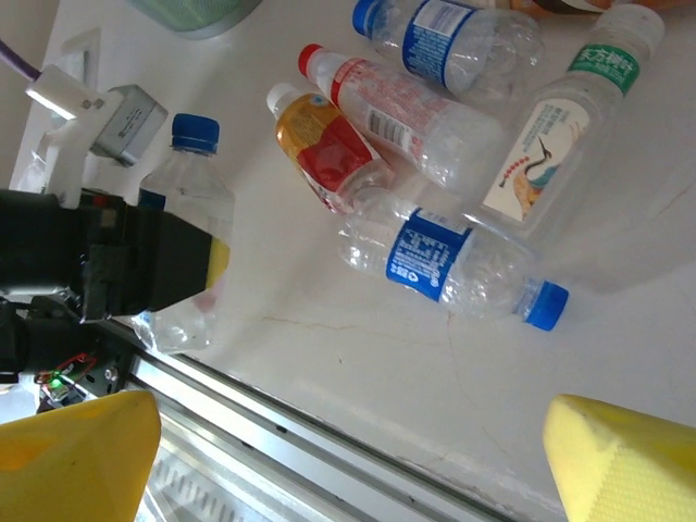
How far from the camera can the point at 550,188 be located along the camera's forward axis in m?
0.25

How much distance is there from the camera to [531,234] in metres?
0.25

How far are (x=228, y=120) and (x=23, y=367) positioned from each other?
332 mm

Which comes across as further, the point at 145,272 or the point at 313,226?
the point at 313,226

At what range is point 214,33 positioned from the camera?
46.9 centimetres

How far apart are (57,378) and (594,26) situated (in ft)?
2.00

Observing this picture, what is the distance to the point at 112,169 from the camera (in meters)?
0.53

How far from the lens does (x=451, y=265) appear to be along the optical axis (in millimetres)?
272

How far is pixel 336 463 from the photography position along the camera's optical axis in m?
0.35

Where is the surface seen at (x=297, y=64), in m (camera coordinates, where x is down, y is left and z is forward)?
(-0.192, 0.047, 0.417)

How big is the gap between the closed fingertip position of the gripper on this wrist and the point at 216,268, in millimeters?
205

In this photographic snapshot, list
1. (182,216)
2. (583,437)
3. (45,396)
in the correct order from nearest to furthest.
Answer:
(583,437) < (182,216) < (45,396)

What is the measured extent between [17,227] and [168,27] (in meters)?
0.38

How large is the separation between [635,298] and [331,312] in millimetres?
222

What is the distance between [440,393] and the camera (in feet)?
1.05

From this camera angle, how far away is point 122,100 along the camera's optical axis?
23.6cm

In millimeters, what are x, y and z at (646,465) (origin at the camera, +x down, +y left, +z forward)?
(31, -46, 65)

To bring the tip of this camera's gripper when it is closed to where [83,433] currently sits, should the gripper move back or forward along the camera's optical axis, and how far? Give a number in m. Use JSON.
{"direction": "back", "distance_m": 0.023}

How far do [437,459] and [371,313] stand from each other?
12.0cm

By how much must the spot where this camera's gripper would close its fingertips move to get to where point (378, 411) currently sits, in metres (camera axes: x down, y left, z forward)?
(0.086, -0.025, 0.245)

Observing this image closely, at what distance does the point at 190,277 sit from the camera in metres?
0.26

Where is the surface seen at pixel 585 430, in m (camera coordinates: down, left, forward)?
(0.032, -0.045, 0.080)

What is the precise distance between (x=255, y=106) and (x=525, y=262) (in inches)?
12.10

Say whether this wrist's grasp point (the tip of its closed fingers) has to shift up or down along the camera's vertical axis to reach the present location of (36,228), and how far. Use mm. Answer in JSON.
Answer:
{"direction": "up", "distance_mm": 49}

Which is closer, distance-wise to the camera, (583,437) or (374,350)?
(583,437)

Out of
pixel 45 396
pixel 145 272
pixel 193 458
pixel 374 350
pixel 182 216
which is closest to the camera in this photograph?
pixel 145 272

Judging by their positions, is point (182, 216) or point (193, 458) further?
point (193, 458)
